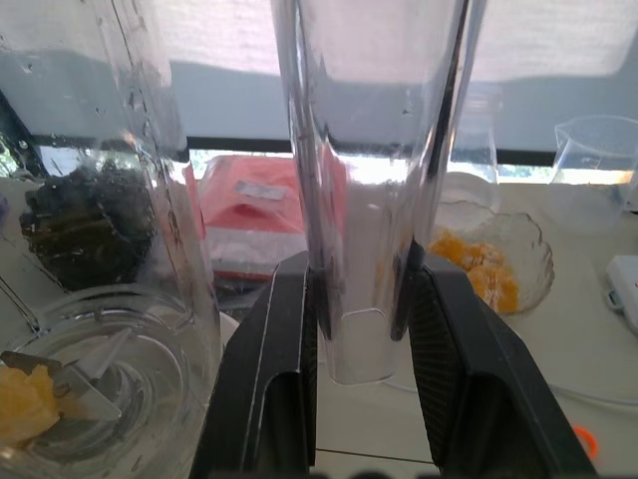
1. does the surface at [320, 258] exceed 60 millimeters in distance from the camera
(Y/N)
Y
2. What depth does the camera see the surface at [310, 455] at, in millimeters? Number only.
68
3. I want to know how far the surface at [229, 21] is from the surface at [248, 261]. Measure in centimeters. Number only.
47.2
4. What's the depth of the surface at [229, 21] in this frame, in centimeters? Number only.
64.8
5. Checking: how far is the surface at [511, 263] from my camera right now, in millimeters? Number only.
403
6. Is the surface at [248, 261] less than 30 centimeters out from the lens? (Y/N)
N
